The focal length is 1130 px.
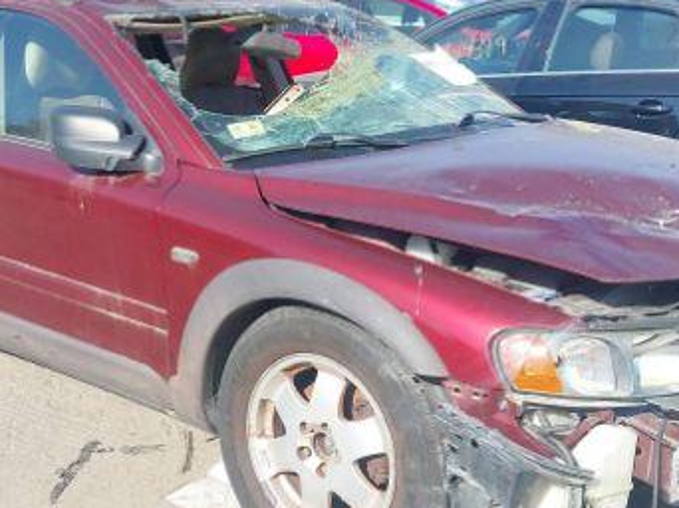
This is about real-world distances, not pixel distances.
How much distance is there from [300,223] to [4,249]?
56.5 inches

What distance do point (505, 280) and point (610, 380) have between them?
0.42m

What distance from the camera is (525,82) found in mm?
6893

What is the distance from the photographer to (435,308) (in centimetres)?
303

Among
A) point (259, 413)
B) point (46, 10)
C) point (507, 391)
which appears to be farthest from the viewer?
point (46, 10)

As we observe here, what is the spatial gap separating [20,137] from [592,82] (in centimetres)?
367

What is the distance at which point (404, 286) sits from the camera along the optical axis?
3.09 m

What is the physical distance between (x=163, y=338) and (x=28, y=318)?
76cm

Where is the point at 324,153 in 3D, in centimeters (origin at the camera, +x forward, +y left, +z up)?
(383, 5, 34)

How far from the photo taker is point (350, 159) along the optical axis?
12.2ft

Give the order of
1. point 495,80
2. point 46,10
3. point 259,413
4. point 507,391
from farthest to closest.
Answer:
point 495,80 → point 46,10 → point 259,413 → point 507,391

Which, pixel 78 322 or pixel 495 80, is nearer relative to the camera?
pixel 78 322

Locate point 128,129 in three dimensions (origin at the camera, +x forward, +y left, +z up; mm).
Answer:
(3732, 704, 413)

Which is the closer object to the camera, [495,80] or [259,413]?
[259,413]

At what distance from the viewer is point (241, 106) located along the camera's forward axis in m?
4.17

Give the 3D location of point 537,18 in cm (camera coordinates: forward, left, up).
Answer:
(702, -122, 146)

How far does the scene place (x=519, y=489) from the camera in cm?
286

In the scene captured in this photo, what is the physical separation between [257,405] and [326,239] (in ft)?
1.91

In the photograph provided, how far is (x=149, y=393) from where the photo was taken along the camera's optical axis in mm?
3861

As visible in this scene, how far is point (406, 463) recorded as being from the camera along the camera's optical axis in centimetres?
308

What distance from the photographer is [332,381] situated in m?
3.28

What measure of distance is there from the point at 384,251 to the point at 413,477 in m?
0.64

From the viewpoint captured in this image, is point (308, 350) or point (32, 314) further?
point (32, 314)
